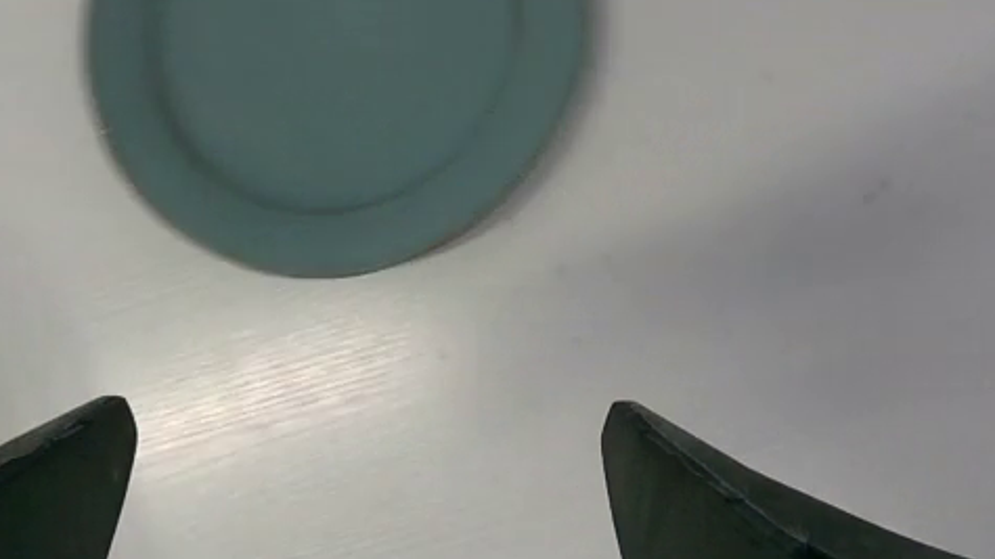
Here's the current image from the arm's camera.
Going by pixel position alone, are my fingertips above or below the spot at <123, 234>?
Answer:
The fingertips appear below the spot at <123, 234> in the picture.
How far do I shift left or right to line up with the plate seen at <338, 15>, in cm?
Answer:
Approximately 2.1 centimeters to the left.
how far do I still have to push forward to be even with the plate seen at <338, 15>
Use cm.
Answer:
It's 25.0 centimeters.
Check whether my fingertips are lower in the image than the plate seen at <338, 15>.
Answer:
Yes.
